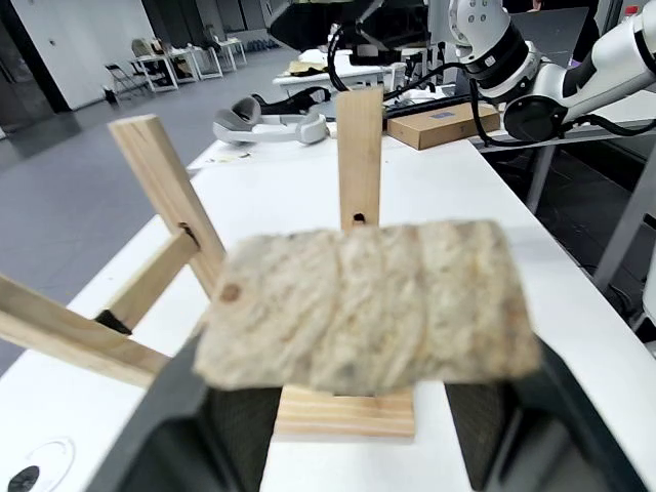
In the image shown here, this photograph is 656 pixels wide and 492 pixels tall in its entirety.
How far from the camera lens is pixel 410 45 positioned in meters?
0.28

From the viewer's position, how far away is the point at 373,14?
254 millimetres

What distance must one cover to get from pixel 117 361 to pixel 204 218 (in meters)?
0.13

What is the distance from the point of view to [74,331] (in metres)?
0.17

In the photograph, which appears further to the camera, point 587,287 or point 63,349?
point 587,287

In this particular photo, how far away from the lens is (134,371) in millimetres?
201

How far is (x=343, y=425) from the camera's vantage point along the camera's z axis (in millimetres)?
257

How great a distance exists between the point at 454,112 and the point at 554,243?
0.47m

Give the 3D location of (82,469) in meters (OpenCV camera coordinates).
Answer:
(-0.224, 0.178, 0.261)

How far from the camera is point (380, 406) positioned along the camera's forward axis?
0.26 metres

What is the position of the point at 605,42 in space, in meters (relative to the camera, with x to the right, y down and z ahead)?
(0.251, -0.212, 0.293)

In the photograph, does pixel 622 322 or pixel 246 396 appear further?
pixel 622 322

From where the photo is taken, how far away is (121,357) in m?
0.19

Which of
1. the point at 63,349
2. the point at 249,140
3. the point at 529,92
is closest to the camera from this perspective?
the point at 63,349

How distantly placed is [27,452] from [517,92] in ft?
1.99

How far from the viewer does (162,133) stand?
0.23 meters

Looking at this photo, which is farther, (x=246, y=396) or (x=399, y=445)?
(x=399, y=445)

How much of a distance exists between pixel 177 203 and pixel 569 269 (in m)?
0.43

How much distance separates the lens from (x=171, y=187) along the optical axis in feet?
0.81

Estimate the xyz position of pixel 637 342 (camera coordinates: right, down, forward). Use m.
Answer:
(0.274, 0.076, 0.289)

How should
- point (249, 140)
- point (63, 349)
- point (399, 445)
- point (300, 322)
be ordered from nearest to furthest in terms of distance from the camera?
point (300, 322) < point (63, 349) < point (399, 445) < point (249, 140)

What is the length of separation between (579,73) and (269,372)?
426mm

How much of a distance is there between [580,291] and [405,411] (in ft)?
0.81
